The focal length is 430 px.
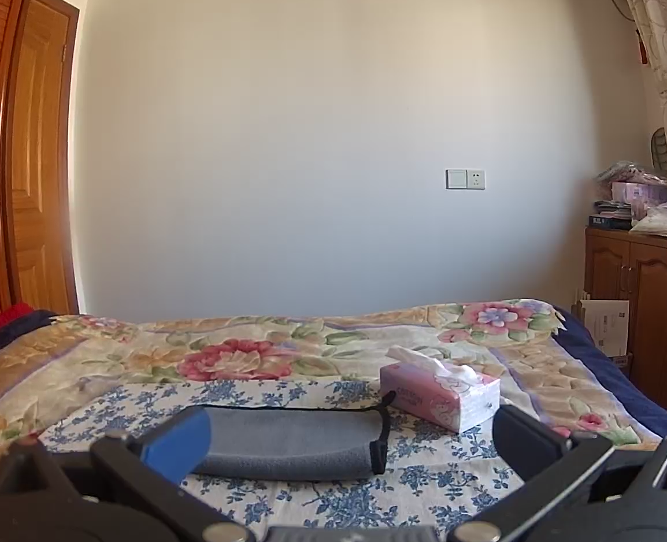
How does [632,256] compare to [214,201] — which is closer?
[632,256]

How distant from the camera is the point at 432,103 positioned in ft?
5.687

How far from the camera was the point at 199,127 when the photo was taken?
72.10 inches

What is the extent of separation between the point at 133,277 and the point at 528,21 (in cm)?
227.1

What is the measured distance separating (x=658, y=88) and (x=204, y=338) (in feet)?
6.363

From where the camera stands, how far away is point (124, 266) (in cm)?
196.8

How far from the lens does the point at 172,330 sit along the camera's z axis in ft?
3.613

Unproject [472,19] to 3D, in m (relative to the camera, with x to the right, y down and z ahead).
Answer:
(0.615, -1.171, 1.648)

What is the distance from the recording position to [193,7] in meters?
1.739

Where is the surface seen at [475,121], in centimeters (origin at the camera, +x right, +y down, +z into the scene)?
(61.0, -66.7, 172.7)

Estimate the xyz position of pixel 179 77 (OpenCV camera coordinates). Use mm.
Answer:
(-734, -929, 1802)

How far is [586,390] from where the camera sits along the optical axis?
61.7 cm

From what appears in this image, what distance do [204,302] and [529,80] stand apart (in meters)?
1.826

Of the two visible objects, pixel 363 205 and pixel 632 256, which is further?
pixel 363 205

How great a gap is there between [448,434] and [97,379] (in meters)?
0.691

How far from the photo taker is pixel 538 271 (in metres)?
1.790

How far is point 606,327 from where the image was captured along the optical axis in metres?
1.435

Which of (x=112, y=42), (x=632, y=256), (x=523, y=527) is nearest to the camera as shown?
(x=523, y=527)

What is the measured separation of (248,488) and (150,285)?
5.793 feet

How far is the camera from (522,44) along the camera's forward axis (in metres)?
1.643

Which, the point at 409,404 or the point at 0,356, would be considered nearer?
the point at 409,404

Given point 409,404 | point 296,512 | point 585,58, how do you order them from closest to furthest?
point 296,512 → point 409,404 → point 585,58

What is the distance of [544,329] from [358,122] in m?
1.211
